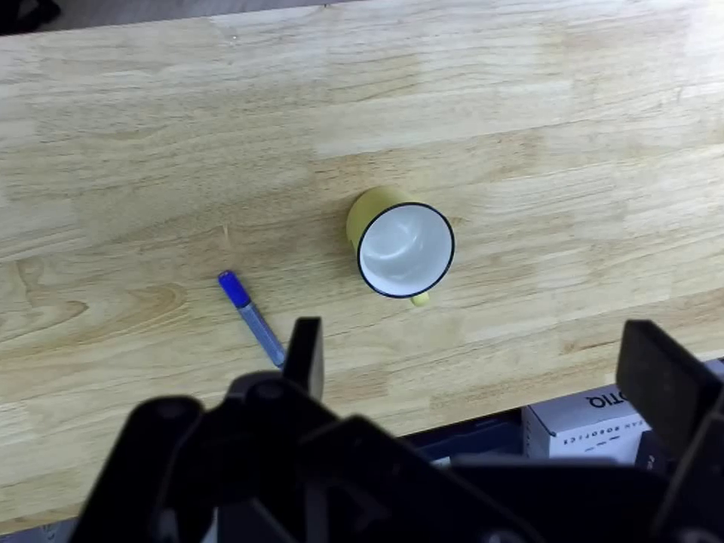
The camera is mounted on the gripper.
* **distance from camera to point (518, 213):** 630 millimetres
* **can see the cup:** yes
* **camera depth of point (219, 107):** 514 millimetres
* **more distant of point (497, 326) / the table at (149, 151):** point (497, 326)
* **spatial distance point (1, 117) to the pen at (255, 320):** 288 millimetres
